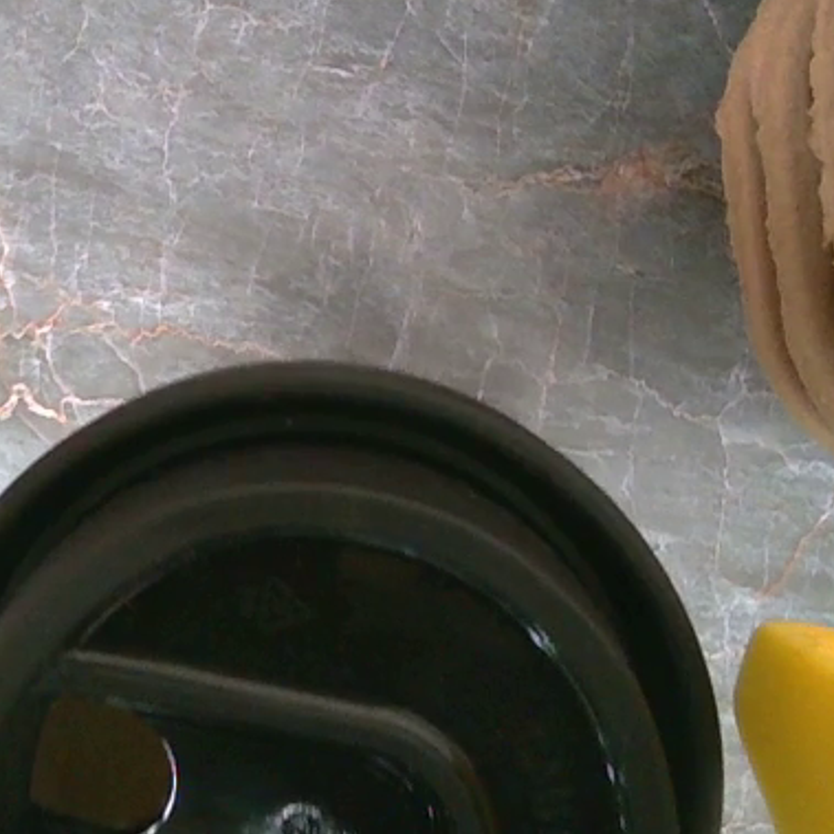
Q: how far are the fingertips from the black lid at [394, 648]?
16 mm
